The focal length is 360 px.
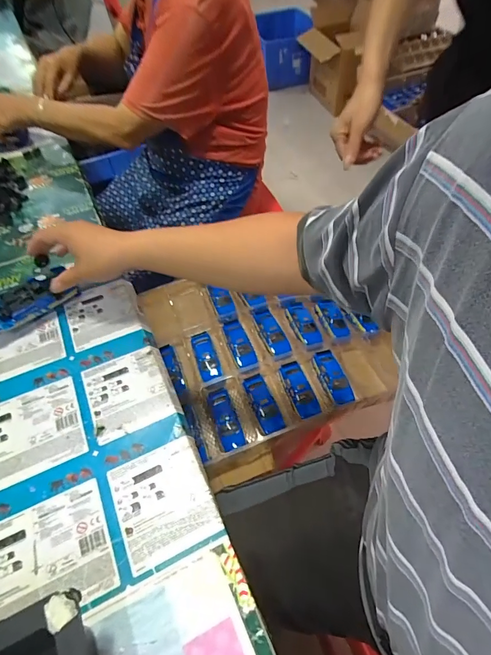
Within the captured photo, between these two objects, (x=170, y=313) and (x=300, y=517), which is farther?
(x=170, y=313)

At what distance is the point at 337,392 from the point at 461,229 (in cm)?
60.4

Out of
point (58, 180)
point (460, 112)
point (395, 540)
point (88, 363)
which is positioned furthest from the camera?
point (58, 180)

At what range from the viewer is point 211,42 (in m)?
0.870

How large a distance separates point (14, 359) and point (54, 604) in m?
0.346

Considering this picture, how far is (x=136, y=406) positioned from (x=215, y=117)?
0.720m

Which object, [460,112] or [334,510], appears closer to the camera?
[460,112]

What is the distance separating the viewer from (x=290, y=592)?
17.76 inches

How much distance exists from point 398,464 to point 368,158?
0.561 m

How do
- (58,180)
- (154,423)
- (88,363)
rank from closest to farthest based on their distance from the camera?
(154,423) < (88,363) < (58,180)

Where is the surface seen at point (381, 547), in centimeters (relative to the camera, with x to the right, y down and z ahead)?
(11.8, 19.1, 31.6)

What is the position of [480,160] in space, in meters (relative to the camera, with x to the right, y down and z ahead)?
(0.124, -0.088, 0.192)

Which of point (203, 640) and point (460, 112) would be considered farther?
point (203, 640)

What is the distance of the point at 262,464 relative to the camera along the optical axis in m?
0.718

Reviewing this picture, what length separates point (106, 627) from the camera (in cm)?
33.3

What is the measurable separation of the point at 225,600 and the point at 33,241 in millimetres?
488

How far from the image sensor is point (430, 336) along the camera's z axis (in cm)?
22.0

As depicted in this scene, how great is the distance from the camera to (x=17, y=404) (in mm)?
472

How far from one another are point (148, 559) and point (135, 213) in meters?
0.966

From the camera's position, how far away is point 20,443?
0.441 m

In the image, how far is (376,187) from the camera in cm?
28.7

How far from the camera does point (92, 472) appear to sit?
0.416m

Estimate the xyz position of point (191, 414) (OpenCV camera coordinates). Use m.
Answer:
(-0.115, 0.184, 0.773)
